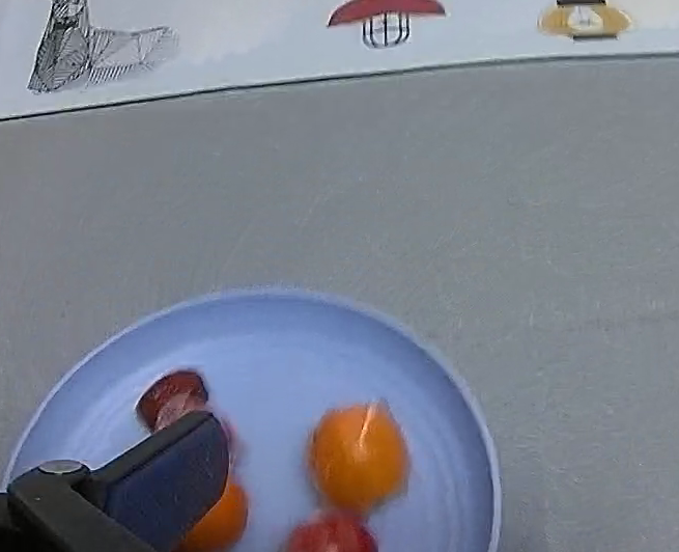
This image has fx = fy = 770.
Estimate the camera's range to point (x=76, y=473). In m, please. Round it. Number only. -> 0.10
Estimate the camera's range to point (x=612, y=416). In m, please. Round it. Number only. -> 0.30
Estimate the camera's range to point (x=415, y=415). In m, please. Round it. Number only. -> 0.31
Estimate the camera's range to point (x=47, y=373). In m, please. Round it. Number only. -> 0.37
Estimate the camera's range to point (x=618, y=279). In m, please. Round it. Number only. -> 0.35
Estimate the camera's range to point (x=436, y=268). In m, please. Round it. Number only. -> 0.37
